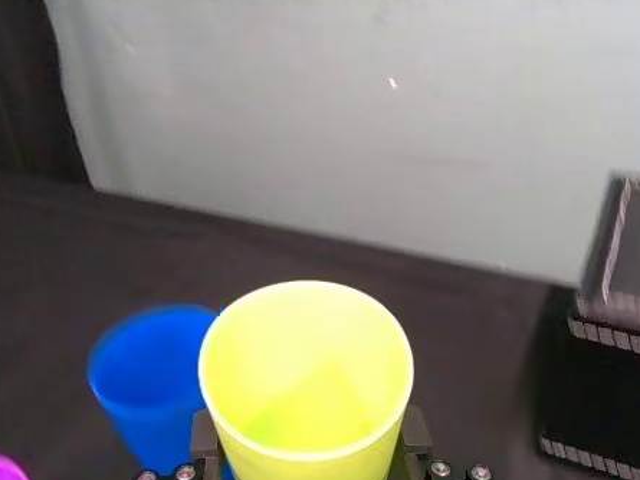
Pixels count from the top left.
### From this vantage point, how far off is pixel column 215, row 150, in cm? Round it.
83 cm from the camera.

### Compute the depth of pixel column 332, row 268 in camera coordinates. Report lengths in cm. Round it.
Estimated at 43 cm.

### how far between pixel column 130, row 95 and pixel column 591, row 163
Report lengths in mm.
~637 mm

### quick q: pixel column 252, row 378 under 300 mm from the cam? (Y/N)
Y

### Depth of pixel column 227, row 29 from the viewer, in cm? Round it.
72 cm.

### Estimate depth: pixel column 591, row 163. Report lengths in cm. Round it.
The depth is 60 cm.

